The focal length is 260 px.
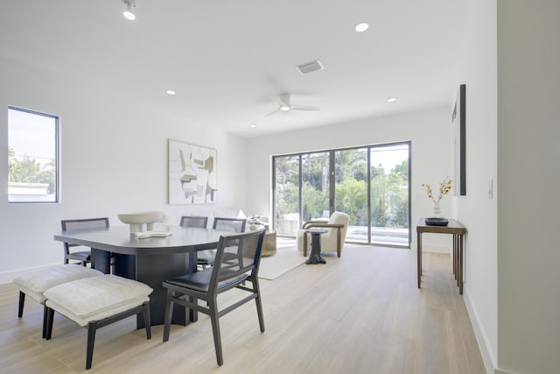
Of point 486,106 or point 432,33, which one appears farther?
point 432,33

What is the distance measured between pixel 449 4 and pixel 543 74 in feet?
4.64

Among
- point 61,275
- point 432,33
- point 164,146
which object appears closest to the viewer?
point 61,275

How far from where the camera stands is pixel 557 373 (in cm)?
131

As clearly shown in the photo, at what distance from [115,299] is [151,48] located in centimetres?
269

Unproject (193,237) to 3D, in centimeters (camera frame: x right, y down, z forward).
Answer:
(-74, 43, 220)

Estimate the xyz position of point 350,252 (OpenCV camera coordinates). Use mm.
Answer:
(1382, 1288, 5051)

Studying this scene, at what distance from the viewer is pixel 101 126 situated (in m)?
4.23

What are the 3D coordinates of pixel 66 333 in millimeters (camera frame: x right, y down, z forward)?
(-1729, 1181, 2080)

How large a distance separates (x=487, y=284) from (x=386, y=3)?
2357 millimetres

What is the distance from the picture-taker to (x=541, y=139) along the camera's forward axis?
1331mm

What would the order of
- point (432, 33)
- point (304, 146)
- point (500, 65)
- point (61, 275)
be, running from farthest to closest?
point (304, 146)
point (432, 33)
point (61, 275)
point (500, 65)

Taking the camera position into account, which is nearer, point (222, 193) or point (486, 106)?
point (486, 106)

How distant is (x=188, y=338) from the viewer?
78.8 inches

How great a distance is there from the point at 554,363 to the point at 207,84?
4.41 metres

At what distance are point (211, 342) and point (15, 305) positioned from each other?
224cm

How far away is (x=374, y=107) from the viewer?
196 inches

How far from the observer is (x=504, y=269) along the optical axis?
4.57 ft

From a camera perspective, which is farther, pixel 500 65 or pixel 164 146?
pixel 164 146

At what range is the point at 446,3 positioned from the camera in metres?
2.27

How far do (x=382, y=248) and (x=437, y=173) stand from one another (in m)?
1.85

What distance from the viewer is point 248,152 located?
298 inches

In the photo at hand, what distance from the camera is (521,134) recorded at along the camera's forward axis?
1367 mm
